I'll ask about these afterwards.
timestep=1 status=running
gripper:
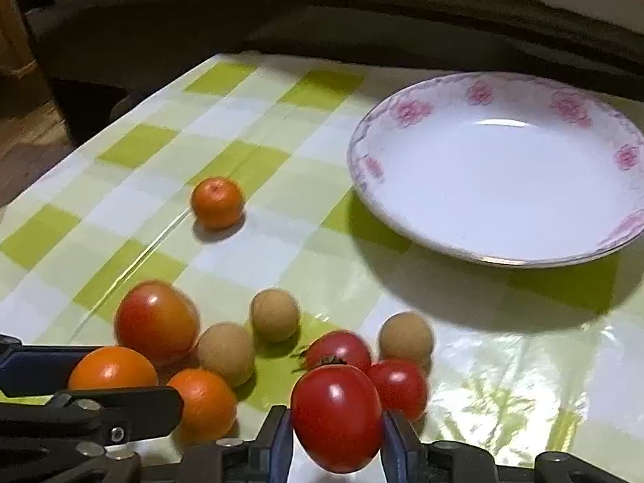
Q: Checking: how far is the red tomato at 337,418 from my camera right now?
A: Roughly 5.1 in.
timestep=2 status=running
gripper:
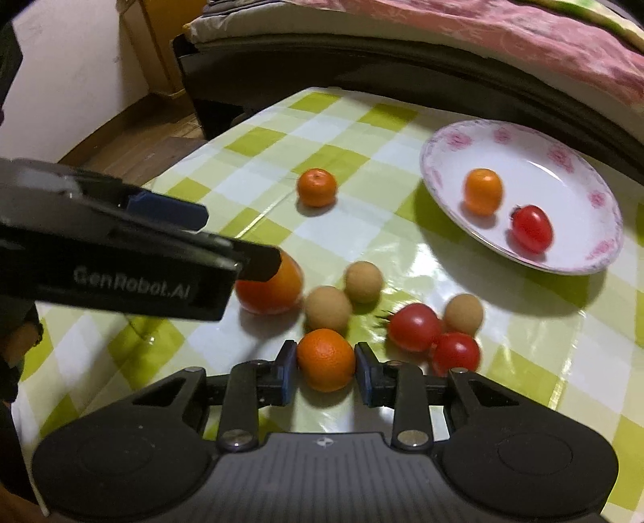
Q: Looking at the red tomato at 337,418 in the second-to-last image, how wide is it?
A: 1.0 in wide.
